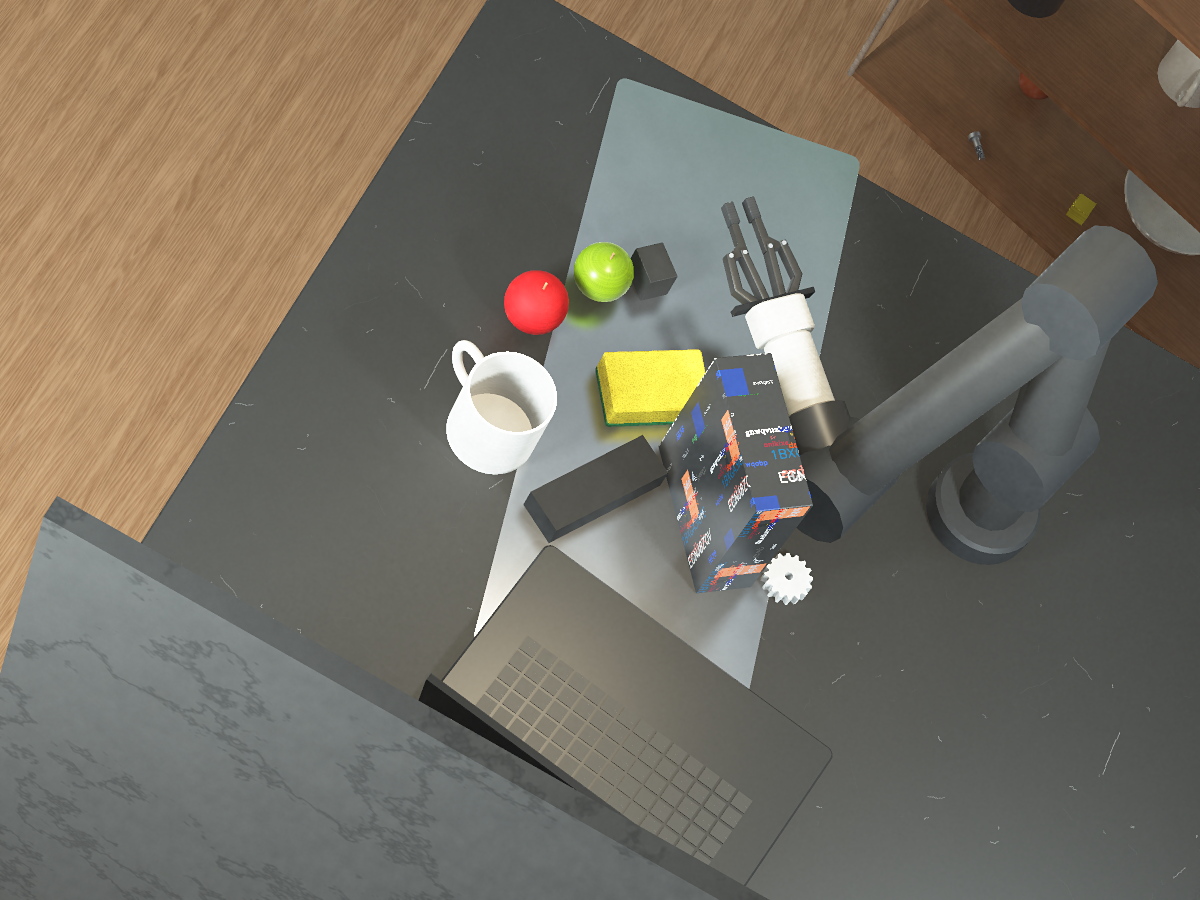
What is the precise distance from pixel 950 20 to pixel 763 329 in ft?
5.472

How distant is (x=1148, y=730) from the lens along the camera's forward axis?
3.255 meters

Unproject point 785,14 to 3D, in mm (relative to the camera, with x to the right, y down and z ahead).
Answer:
(265, -623, 4692)

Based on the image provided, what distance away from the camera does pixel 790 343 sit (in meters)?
3.195

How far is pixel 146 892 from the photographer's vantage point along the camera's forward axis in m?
2.907

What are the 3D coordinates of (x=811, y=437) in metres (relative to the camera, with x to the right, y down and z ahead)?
(0.204, -0.012, 3.169)

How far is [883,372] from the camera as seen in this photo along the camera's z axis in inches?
132.11

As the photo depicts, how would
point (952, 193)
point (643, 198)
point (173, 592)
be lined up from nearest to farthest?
point (173, 592), point (643, 198), point (952, 193)

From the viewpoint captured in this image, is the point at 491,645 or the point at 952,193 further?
the point at 952,193

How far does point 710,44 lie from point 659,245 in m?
1.385

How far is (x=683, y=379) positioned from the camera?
10.653 ft

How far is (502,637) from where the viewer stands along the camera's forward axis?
309.9 cm

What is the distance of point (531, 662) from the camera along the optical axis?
121.88 inches

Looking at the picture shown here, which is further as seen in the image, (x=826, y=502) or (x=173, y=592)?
(x=826, y=502)

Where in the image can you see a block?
(595, 488)

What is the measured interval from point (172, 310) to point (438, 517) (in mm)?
1173

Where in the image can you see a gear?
[785, 586]

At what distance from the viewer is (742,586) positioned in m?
3.198

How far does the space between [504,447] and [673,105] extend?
495mm
